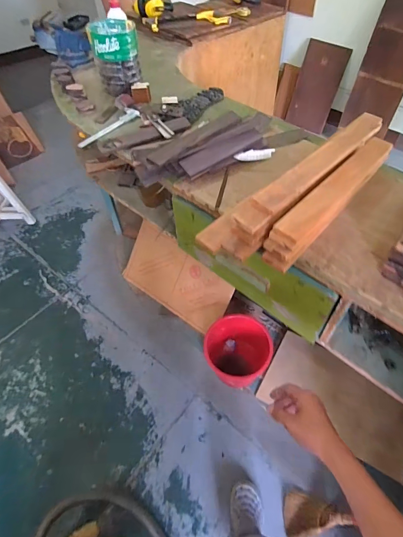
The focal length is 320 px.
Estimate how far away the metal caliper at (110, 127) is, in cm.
95.5
